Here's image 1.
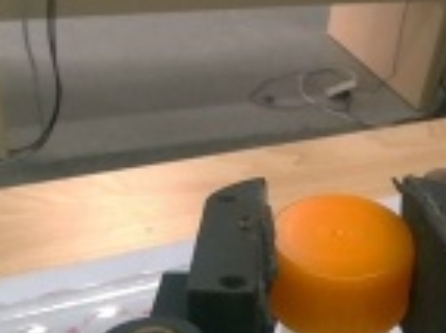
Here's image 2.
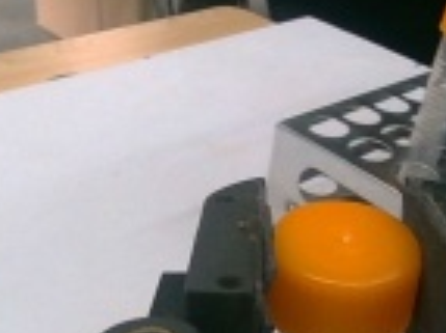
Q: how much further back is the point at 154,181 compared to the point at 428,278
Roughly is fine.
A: 1ft
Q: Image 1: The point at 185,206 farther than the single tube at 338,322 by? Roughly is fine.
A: 1ft
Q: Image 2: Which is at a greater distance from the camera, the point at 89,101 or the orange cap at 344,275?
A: the point at 89,101
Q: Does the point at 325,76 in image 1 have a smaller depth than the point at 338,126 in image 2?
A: no
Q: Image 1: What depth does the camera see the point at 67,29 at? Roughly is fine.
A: 7ft
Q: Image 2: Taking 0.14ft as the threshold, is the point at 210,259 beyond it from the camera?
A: yes
